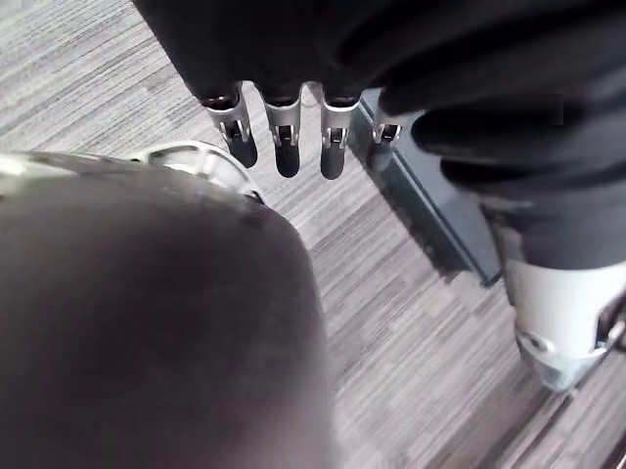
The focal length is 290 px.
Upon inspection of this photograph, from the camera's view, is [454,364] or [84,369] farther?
[454,364]

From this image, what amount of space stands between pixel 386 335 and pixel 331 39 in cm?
62.8

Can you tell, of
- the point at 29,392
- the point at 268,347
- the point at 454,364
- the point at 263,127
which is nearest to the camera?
the point at 29,392

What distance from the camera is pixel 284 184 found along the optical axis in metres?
0.583

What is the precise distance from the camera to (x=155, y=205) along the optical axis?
0.145 meters

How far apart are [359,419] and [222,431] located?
0.604 m

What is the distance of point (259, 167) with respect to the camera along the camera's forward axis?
1.880ft

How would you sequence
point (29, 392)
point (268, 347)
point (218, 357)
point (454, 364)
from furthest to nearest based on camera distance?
1. point (454, 364)
2. point (268, 347)
3. point (218, 357)
4. point (29, 392)

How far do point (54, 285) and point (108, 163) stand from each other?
9.0 centimetres

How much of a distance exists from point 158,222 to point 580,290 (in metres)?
0.157

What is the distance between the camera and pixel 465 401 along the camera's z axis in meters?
0.670

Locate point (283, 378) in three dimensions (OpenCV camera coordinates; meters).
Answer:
(-0.017, 0.059, 0.131)

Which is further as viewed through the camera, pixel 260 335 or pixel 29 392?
pixel 260 335

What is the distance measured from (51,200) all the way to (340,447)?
0.660m

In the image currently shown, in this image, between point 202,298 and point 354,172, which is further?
point 354,172

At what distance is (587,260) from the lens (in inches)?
2.80

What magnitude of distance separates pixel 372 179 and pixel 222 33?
0.578 meters

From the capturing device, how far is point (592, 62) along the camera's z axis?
4.5 cm

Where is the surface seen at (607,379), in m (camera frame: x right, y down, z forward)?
(0.749, 0.357, 0.773)

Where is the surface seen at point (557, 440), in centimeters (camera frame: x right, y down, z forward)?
(58.1, 48.5, 73.1)

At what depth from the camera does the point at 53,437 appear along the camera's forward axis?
0.233 ft

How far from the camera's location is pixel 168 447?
84 mm

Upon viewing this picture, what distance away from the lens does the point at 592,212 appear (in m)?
0.062
